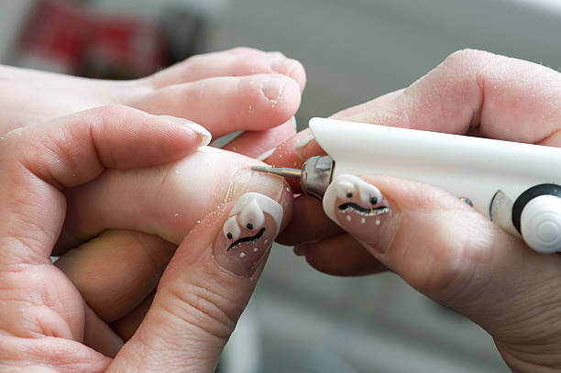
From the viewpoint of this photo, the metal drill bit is 212 mm away.
